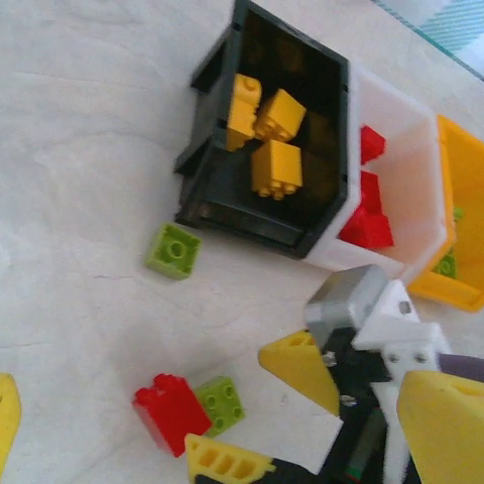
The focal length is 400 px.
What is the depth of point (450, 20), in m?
0.590
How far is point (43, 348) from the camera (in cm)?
25.6
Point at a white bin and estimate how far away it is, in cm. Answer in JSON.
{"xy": [408, 168], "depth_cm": 40.2}
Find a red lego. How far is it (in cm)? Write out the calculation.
Location: (168, 408)
Endpoints: (147, 429), (195, 398)
Size in the image = √((195 − 147)² + (429 − 398)²) = 57 px
Real size ≈ 3.7 cm
Depth = focal length × real size ÷ size in the image = 400 × 3.7 ÷ 57 = 26.0 cm
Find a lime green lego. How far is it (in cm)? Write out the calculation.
Location: (171, 256)
Endpoints: (163, 274), (184, 230)
Size in the image = √((184 − 163)² + (274 − 230)²) = 49 px
Real size ≈ 3.6 cm
Depth = focal length × real size ÷ size in the image = 400 × 3.6 ÷ 49 = 29.4 cm
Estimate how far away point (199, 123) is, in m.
0.327
